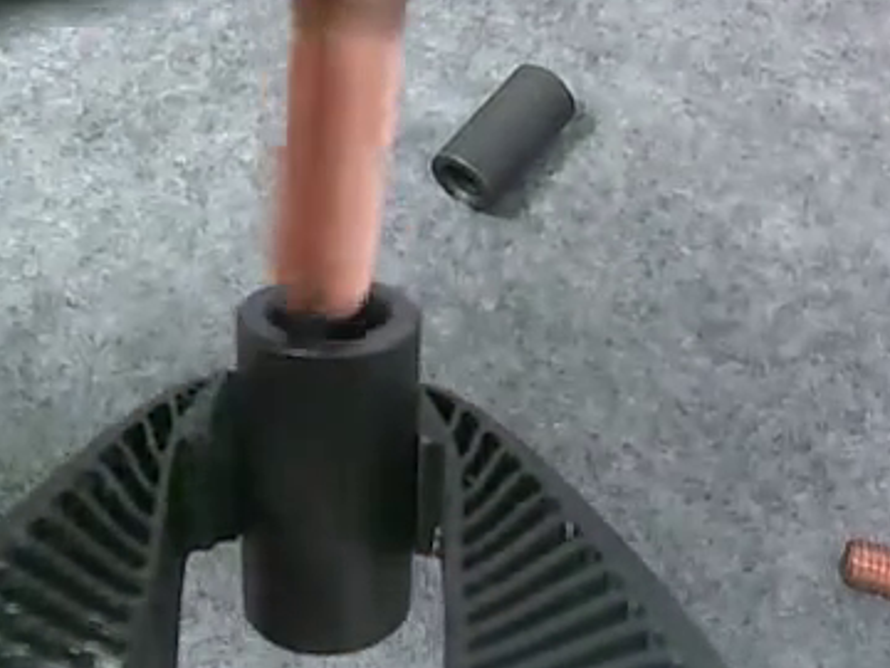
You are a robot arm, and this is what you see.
Does the black sleeve @ (322, 498) fall short of being as close to the camera as the loose sleeve @ (508, 134)? Answer: no
In a mirrored copy of this image, which would be further right, the loose sleeve @ (508, 134) or the black sleeve @ (322, 498)? Answer: the black sleeve
Quick one: tapping the loose sleeve @ (508, 134) to move it nearer the black sleeve @ (322, 498). left or right side, as seen in the image? Answer: right
In a top-to-bottom list of what's in the photo, would the black sleeve @ (322, 498) be placed after the loose sleeve @ (508, 134)? Answer: yes
